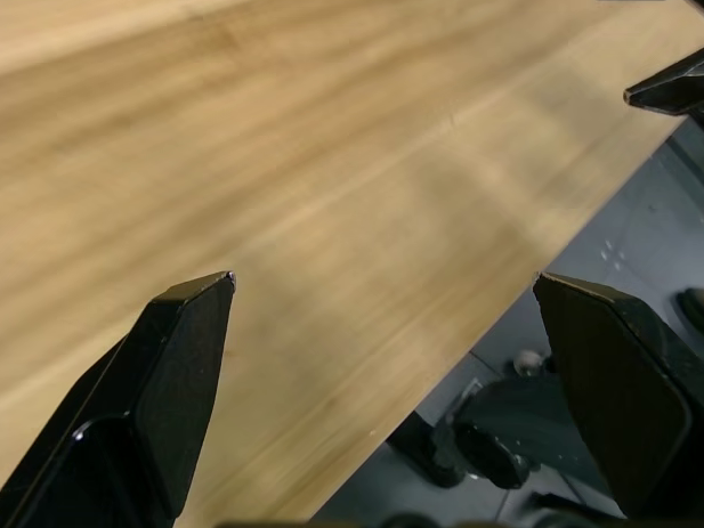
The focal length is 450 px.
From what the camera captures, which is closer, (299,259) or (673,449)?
(673,449)

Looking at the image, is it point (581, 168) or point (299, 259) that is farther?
point (581, 168)

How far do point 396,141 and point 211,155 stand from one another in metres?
0.097

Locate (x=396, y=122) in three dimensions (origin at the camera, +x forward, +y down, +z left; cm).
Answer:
(25.0, -7.9, -2.5)

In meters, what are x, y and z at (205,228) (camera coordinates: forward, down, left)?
(0.193, -0.015, 0.063)

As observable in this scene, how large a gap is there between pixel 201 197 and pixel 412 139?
11.8cm

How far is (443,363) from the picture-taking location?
201 millimetres

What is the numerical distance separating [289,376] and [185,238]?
0.072 m

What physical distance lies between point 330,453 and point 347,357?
3.8 centimetres

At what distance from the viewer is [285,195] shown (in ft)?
0.689

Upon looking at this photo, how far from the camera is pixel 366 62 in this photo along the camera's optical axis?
0.264 m

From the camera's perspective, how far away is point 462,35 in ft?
0.985

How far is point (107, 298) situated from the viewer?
6.65 inches

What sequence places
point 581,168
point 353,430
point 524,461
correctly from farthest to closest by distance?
point 524,461 → point 581,168 → point 353,430

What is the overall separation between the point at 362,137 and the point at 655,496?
20.4 centimetres

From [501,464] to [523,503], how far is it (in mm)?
411

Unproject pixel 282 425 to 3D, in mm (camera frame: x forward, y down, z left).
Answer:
(168, 61, 26)

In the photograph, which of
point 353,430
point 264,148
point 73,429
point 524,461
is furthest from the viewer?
point 524,461

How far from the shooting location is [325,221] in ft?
0.688

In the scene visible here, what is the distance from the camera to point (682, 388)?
62 mm

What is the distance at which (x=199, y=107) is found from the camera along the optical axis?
0.218 metres

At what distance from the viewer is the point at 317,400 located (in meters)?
0.177
